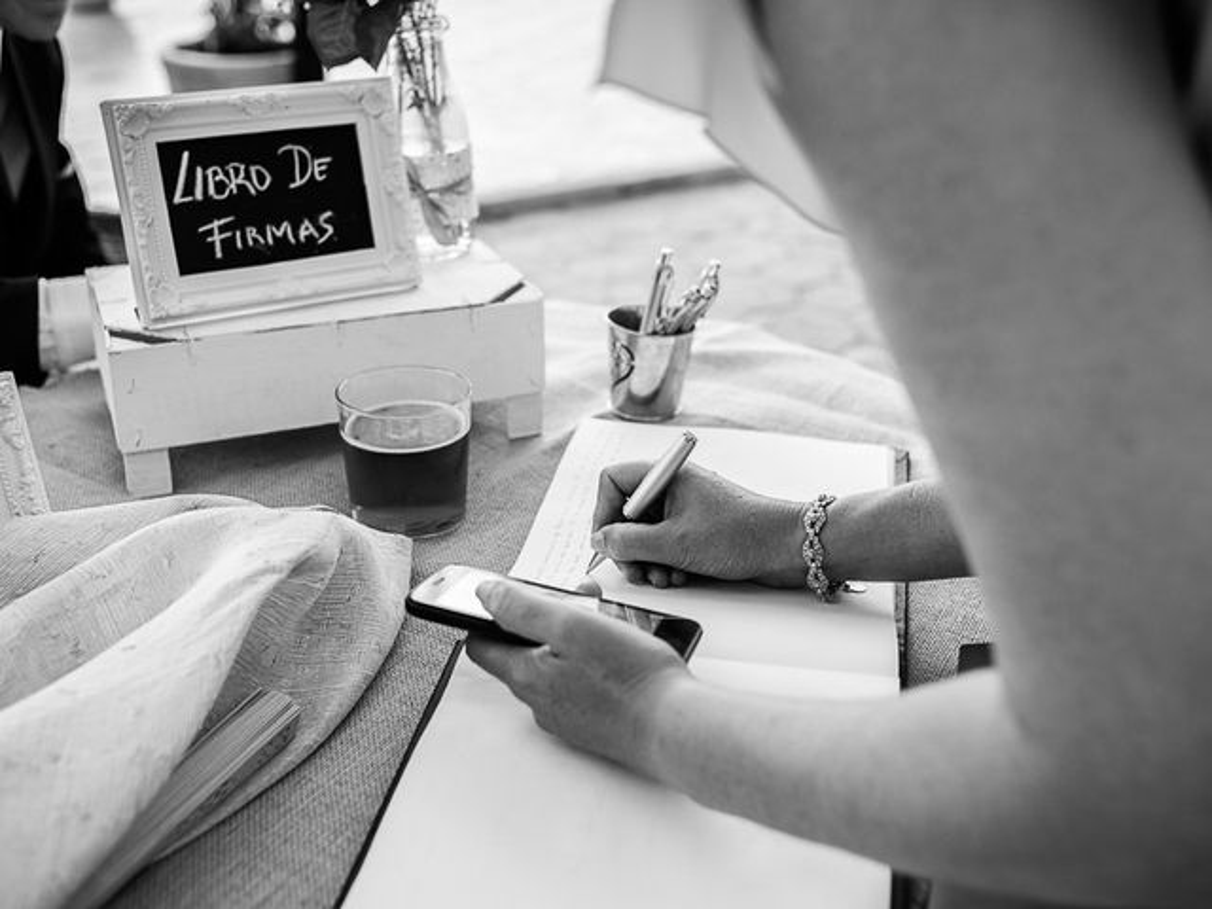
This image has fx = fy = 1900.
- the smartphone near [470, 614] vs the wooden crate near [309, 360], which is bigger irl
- The wooden crate
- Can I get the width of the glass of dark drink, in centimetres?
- 6.6 cm
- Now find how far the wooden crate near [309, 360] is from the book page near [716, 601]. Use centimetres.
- 28.9 cm
